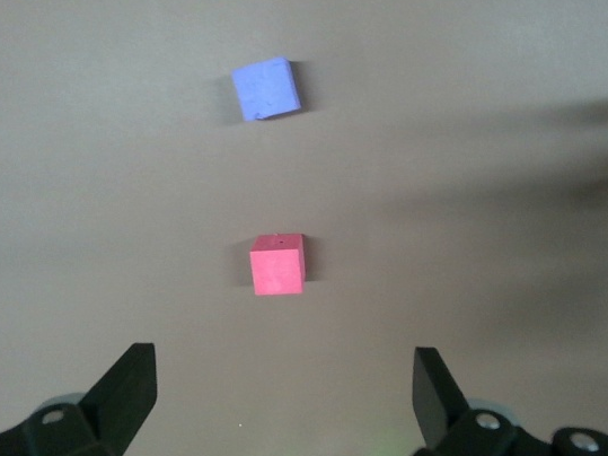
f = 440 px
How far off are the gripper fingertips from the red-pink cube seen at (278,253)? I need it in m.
0.373 m.

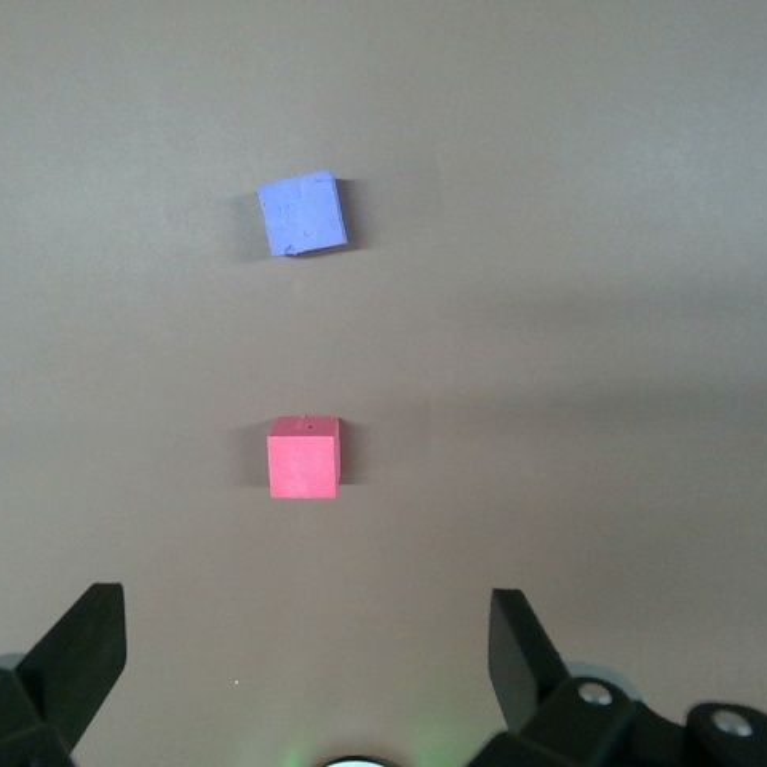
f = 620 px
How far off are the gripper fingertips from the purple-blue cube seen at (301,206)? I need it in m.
0.401 m.

